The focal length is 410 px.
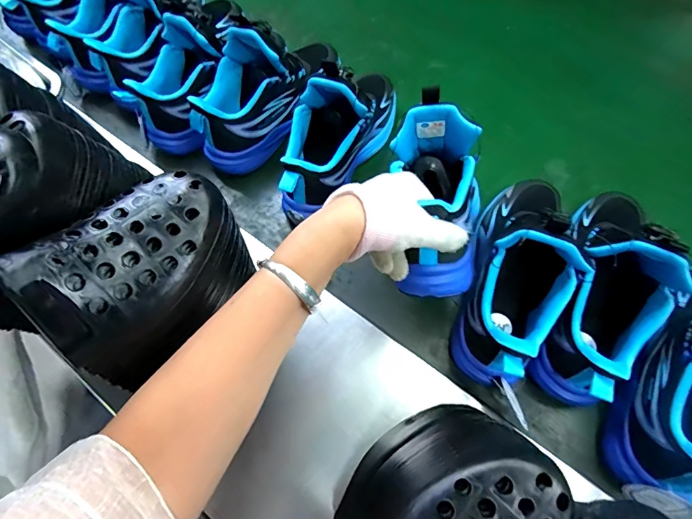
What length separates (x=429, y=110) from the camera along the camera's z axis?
1.247 feet

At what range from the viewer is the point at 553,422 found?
426 mm

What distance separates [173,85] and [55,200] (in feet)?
1.22

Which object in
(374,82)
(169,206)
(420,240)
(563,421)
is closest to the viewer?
(169,206)

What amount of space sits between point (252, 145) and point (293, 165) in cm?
13.3

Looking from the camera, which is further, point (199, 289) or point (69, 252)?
point (199, 289)

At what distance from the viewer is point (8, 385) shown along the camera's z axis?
18.44 inches

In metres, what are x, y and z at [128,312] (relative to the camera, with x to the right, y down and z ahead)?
(-0.139, 0.034, 0.265)

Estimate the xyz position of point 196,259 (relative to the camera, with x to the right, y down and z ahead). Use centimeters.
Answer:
(-10.5, 0.0, 28.9)

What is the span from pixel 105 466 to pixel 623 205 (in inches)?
21.87

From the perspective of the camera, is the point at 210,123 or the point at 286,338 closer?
the point at 286,338

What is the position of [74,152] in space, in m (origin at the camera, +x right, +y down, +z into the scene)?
(-0.188, -0.074, 0.285)

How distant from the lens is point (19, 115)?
0.870 ft

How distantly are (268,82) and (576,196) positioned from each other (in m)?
0.42

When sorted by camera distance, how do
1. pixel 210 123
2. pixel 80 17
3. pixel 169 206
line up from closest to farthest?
pixel 169 206
pixel 210 123
pixel 80 17

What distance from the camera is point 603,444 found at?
401 mm

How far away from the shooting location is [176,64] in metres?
0.57

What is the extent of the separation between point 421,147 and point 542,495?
0.32m

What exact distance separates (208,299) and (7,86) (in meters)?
0.24

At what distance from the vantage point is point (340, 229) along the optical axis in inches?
11.37

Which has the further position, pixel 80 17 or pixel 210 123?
pixel 80 17

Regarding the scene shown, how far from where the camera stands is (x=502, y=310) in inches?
17.46

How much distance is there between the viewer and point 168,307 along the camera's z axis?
0.28m
